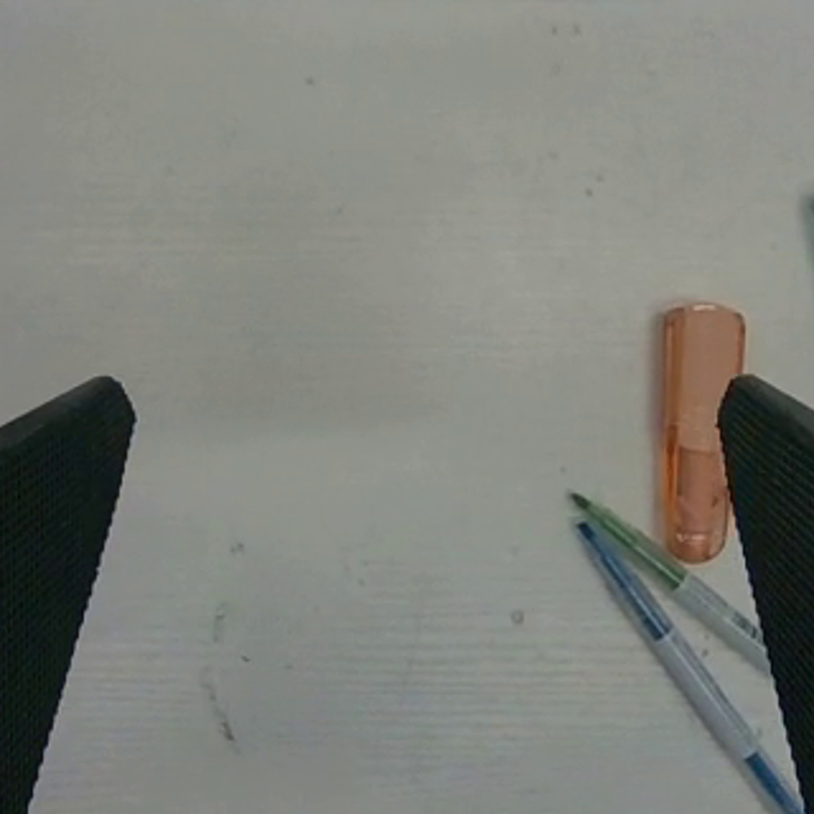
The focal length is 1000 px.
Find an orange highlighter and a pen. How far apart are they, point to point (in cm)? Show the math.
Orange highlighter: at (700, 334), depth ≈ 33.0 cm
Pen: at (723, 723), depth ≈ 32.4 cm
Difference in the image plane ≈ 12.8 cm
Depth difference = 33.0 - 32.4 = 0.6 cm
Distance = sqrt(difference in the image plane^2 + depth difference^2) = sqrt(12.8^2 + 0.6^2) = 12.8 cm
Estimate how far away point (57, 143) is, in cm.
31.8
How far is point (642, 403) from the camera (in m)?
0.336
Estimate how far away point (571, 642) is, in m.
0.324
